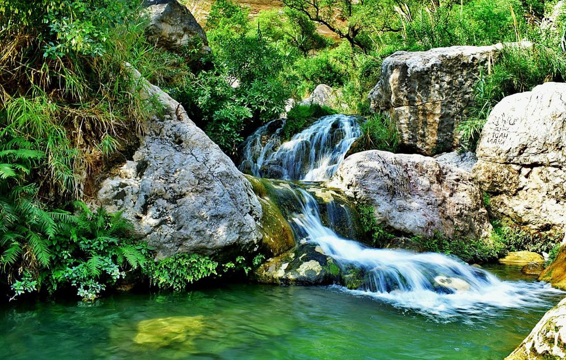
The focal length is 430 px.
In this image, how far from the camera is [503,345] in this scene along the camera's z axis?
432 cm

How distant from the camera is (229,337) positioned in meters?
4.28

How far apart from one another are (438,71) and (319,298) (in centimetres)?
830

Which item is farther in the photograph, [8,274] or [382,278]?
[382,278]

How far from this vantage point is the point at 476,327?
4875 mm

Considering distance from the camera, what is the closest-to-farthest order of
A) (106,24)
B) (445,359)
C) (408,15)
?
(445,359)
(106,24)
(408,15)

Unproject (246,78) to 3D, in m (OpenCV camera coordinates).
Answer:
(-1.04, -2.86, 12.11)

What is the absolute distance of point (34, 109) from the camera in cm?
550

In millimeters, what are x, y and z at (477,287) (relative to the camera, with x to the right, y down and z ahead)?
(2985, 1652, 6566)

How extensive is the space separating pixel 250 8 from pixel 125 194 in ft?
98.2

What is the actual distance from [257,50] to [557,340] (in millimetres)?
10451

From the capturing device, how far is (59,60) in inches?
228

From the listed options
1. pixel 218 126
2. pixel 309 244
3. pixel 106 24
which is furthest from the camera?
pixel 218 126

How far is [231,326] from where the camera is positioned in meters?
4.59

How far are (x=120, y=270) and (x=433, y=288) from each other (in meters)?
4.43

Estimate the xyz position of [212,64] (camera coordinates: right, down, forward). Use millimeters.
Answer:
(-2049, -3343, 12461)

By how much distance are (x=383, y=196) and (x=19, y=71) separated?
652cm

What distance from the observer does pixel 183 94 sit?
11242 millimetres

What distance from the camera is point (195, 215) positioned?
6.16 metres

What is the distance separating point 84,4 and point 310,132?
25.4 ft

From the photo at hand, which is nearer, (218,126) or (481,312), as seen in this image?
(481,312)

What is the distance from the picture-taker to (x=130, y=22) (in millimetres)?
7133

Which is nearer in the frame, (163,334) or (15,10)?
(163,334)
